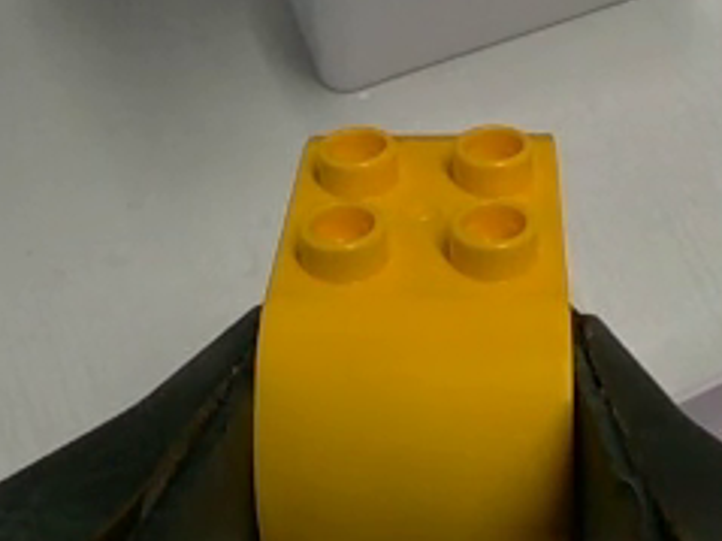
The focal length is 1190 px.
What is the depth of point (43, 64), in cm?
39.9
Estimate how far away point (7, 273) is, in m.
0.372
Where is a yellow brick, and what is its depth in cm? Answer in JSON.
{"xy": [412, 364], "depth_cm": 11.8}
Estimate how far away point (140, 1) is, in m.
0.411
